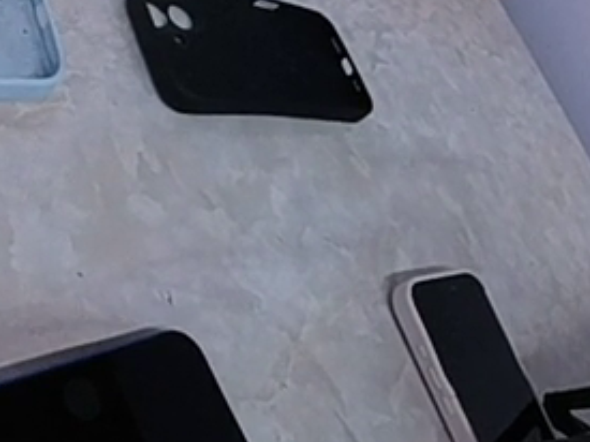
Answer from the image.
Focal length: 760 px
Input: How far does point (37, 144) lie from the point of view of this shot?
Output: Approximately 27 centimeters
Input: Point (284, 312) — depth?
Output: Approximately 32 centimeters
Input: What's the depth to point (80, 16)?
Output: Approximately 32 centimeters
Input: I'm trying to tell which is farther from the camera, point (541, 260) or the pink-cased phone at (477, 385).
Output: Point (541, 260)
